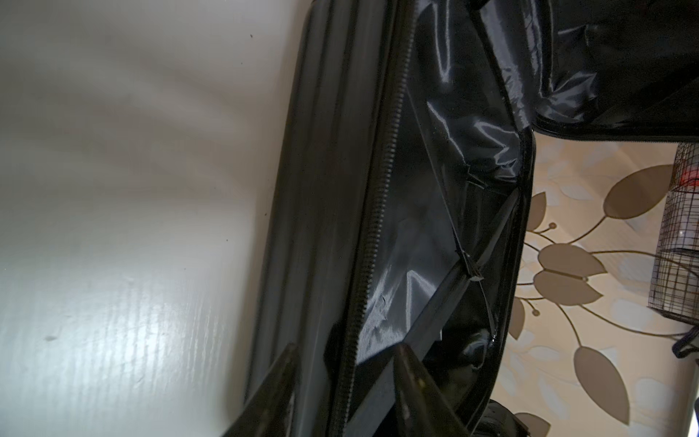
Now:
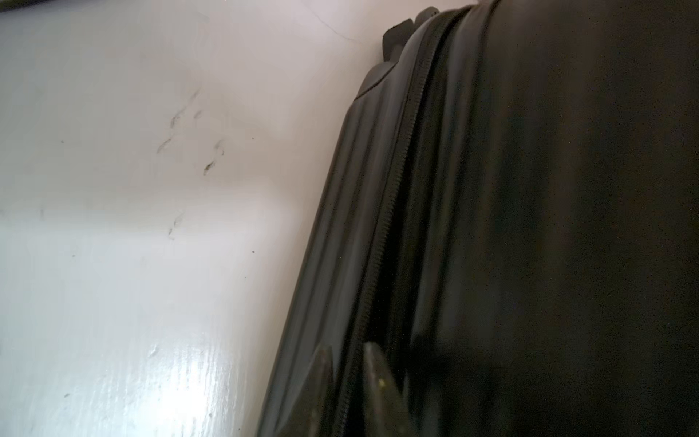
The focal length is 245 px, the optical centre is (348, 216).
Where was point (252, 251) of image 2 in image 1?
[253, 34]
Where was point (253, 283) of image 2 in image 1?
[252, 74]
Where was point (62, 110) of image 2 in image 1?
out of view
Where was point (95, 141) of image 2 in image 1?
out of view
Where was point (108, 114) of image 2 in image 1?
out of view
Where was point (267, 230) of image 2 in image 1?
[269, 17]
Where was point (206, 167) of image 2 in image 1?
out of view
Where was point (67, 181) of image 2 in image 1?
out of view
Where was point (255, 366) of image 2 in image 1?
[249, 173]
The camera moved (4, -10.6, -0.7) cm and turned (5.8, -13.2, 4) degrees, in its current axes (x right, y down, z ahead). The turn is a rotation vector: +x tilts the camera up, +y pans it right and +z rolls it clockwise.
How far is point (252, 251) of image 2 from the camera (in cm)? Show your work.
Match in image 1: (253, 34)
Lens distortion: small, but non-square pixels can throw off triangulation
Estimated depth ≈ 17.1 cm
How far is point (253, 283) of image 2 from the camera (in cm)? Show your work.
Match in image 1: (252, 74)
Lens distortion: small, but non-square pixels can throw off triangulation
Estimated depth ≈ 17.2 cm
